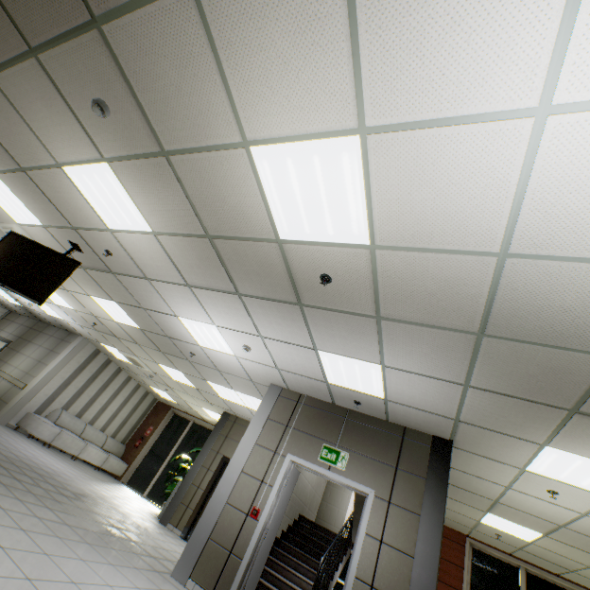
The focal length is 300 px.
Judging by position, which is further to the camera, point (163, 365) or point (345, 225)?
point (163, 365)

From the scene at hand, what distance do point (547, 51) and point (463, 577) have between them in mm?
11349

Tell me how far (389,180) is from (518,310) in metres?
1.62

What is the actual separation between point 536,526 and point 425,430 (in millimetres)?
3606

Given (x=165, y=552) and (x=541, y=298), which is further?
(x=165, y=552)

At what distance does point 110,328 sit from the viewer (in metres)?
8.73

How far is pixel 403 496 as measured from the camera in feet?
14.8

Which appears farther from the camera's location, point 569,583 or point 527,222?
point 569,583

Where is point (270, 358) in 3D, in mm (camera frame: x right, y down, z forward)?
(-441, 1165, 5523)

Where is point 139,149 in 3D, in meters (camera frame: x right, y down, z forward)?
(-1.61, -1.50, 3.13)

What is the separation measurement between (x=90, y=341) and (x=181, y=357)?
5762 mm

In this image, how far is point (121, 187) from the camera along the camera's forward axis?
3717 mm

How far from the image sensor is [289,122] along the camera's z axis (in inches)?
89.4

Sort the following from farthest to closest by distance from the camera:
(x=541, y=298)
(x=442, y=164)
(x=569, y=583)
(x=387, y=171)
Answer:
(x=569, y=583)
(x=541, y=298)
(x=387, y=171)
(x=442, y=164)

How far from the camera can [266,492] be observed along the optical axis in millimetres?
5012

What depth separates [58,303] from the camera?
922cm

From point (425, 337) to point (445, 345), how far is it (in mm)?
224

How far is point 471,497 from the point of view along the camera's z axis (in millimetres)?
6336

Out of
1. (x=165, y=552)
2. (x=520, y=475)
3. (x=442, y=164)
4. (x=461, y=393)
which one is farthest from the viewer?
(x=165, y=552)

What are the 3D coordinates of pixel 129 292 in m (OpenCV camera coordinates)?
(-3.35, -0.05, 6.11)

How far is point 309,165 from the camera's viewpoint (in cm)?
246

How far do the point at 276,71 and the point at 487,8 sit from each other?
1.22 meters

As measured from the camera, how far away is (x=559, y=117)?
5.38ft
